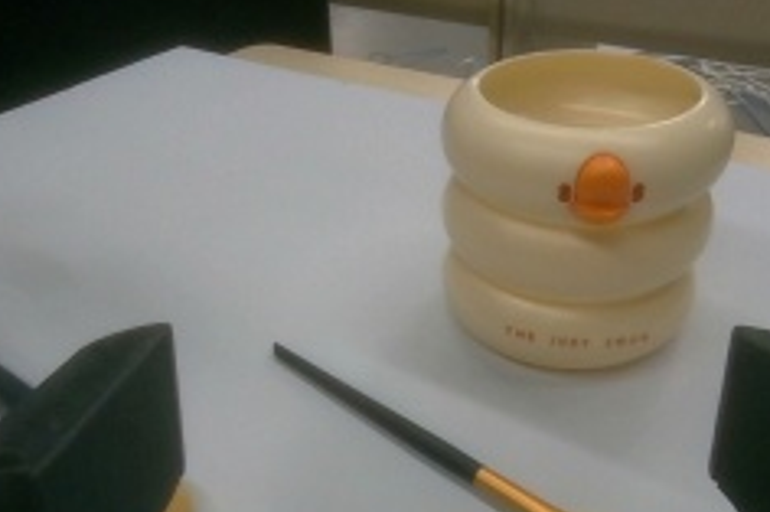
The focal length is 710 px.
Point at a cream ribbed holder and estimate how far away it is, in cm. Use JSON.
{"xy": [585, 132], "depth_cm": 22.2}
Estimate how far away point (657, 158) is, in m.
0.220
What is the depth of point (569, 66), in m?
0.288
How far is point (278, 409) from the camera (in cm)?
27.2
